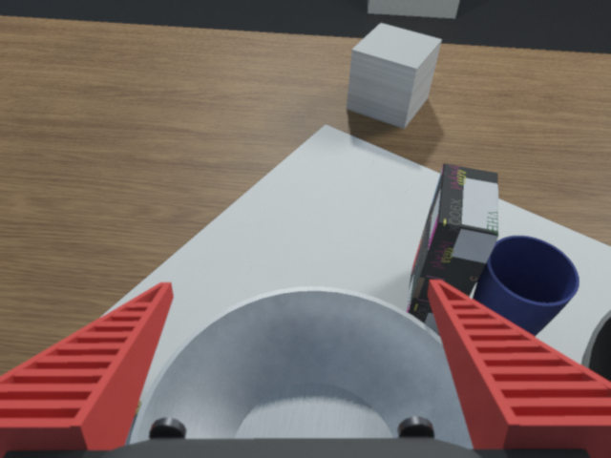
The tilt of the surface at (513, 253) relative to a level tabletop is 87 degrees.
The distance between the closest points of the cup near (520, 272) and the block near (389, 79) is 18.1cm.
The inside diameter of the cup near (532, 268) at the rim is 4.3cm.
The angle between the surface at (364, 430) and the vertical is 90 degrees.
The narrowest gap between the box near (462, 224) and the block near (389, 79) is 16.0cm.
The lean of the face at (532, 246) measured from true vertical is 2 degrees.
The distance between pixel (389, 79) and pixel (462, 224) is 22.0cm.
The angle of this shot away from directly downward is 42 degrees.
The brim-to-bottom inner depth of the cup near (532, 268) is 5.0cm.
